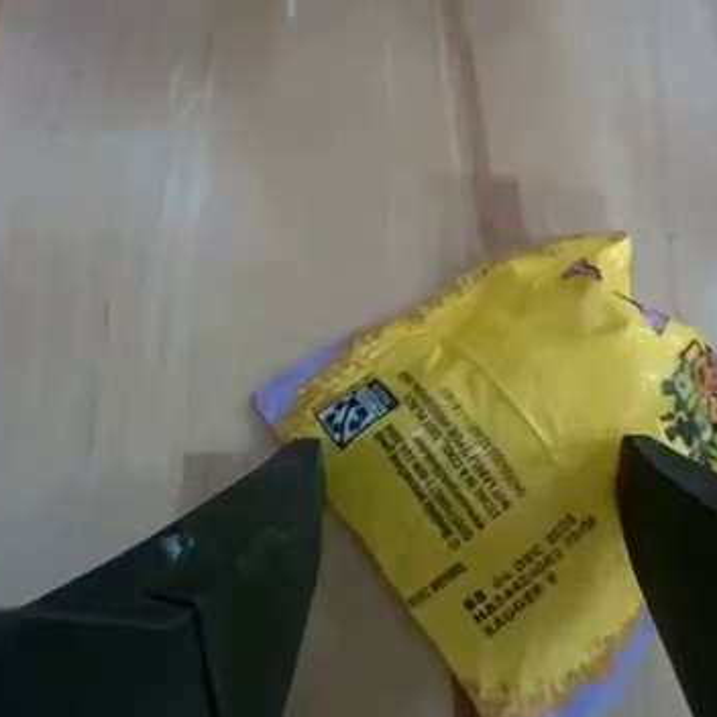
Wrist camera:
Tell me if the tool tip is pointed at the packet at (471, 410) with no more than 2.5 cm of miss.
Yes.
